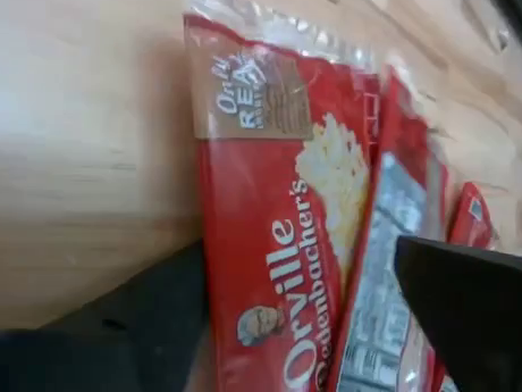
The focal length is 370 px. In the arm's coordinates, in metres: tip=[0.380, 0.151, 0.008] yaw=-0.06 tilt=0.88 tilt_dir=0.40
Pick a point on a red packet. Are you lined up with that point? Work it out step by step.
Red packet: pixel (274, 210)
Where the gripper would land if it went straight down: (300, 255)
Gap right in the image ≈ -0.017 m
Gap up in the image ≈ 0.015 m
Image right, in the arm's axes = (cos(yaw), sin(yaw)) = (cos(-0.06), sin(-0.06)) = (0.998, -0.060)
Image up, in the arm's axes = (-sin(yaw), cos(yaw)) = (0.060, 0.998)
Move = gap right × image right + gap up × image up = -0.017 × (0.998, -0.060) + 0.015 × (0.060, 0.998) = (-0.016, 0.016) m
Goal = tip + move = (0.380, 0.151) + (-0.016, 0.016) = (0.364, 0.167) m
Length of the move = √((-0.016)² + 0.016²) = 0.023 m
Lined up (within 0.02 m)? 0.023 ≥ 0.02, so no
